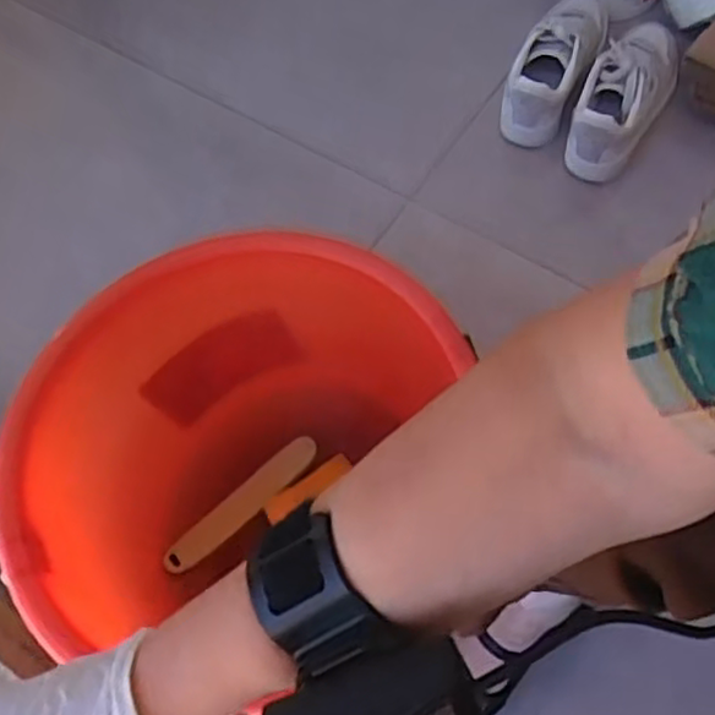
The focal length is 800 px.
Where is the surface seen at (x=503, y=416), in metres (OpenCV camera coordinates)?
(0.050, 0.020, 0.267)

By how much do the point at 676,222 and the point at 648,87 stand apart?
6.23 inches

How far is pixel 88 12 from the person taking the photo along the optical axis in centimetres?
113.5

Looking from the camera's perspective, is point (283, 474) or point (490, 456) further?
point (283, 474)

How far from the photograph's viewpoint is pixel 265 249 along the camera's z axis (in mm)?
601

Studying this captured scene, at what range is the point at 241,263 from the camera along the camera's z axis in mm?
612

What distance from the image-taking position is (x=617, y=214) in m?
0.93

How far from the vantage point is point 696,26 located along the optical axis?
3.157 feet

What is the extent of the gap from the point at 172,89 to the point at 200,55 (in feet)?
0.32

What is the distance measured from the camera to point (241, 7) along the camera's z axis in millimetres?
1124

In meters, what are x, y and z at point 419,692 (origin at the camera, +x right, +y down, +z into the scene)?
(0.021, 0.109, 0.267)

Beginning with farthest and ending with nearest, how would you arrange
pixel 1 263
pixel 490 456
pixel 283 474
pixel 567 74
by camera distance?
pixel 1 263
pixel 567 74
pixel 283 474
pixel 490 456

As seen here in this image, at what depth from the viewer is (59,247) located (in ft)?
3.40

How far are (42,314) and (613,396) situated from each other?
3.049ft

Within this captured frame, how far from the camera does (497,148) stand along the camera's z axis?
0.98 m

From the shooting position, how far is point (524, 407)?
0.27 metres

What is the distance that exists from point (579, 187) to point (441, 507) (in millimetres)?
761

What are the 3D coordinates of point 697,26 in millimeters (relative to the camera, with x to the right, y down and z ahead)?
(431, -421, 962)

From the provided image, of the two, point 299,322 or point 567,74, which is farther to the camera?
point 567,74

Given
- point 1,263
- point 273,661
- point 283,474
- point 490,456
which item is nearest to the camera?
point 490,456

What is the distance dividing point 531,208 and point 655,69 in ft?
0.70

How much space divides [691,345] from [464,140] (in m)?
0.83
